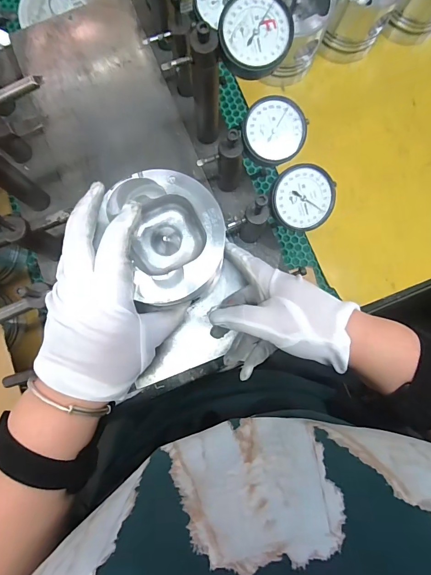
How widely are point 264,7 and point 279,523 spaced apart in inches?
12.79

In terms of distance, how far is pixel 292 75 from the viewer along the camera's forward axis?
53.8 centimetres

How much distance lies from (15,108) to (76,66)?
8.5 centimetres

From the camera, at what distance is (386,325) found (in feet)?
0.90

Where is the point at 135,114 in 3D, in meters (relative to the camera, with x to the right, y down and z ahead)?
(-0.090, -0.192, 0.384)

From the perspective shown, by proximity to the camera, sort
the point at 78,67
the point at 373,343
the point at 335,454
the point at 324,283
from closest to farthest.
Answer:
the point at 335,454 → the point at 373,343 → the point at 78,67 → the point at 324,283

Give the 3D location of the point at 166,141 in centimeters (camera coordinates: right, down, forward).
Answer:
(-5.4, -16.1, 38.1)

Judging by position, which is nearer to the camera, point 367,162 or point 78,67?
point 78,67

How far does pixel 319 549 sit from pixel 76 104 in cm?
44.2

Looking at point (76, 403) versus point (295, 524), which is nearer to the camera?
point (295, 524)

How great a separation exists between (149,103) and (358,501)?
15.81 inches

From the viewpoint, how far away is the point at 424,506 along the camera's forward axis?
13.1 centimetres

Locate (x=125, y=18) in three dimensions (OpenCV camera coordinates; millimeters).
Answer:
(-102, -303, 392)

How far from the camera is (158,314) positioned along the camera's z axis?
0.906ft

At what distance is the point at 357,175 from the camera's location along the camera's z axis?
1.698 ft

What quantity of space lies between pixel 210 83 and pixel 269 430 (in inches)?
10.83

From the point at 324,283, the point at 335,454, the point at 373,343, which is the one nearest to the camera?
the point at 335,454

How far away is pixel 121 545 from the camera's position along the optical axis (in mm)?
141

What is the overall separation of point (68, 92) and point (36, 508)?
0.41 metres

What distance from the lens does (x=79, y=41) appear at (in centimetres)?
39.2

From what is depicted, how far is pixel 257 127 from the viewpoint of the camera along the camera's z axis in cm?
30.3

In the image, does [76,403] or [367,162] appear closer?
[76,403]

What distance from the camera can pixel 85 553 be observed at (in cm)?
14.4
